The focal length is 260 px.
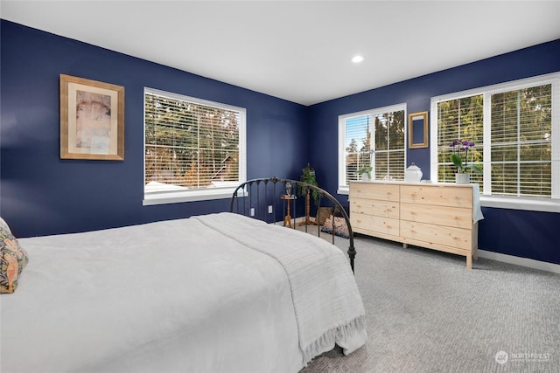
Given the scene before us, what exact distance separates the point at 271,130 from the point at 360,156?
1.75 meters

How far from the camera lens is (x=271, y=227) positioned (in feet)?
6.57

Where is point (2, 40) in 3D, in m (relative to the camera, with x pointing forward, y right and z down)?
(2.48, -2.66, -1.40)

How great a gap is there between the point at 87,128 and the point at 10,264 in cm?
236

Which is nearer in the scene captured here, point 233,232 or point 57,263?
point 57,263

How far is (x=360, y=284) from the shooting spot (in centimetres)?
260

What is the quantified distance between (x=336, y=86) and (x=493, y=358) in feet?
13.0

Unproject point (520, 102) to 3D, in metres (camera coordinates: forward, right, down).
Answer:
(3.21, 2.97, -1.04)

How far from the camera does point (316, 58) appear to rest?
10.9 feet

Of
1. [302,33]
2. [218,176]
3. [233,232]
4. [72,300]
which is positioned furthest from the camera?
[218,176]

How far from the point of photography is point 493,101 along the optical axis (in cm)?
339

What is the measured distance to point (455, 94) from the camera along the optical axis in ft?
11.9

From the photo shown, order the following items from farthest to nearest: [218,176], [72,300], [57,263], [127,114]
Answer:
[218,176] → [127,114] → [57,263] → [72,300]

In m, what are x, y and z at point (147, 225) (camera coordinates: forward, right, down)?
(2.19, -1.12, 0.33)

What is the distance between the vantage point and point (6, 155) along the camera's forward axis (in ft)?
8.24

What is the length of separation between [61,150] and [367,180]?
4121 mm

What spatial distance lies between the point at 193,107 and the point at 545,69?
14.7 ft

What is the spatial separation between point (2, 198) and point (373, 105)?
16.5 ft

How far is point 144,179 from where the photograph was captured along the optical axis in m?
3.43

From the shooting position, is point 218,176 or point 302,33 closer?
point 302,33

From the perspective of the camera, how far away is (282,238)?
1.71 meters

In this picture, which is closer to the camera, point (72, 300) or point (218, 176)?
point (72, 300)

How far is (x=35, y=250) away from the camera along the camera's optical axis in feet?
5.04
